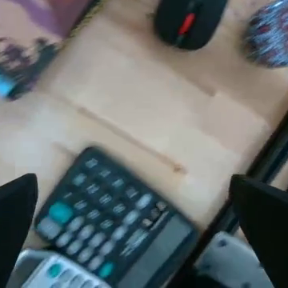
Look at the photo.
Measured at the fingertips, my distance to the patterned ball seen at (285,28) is 8.8 inches.
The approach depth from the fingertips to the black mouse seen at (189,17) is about 6.7 inches.
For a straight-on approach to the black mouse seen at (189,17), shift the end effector 2.2 inches to the right and 3.2 inches up.
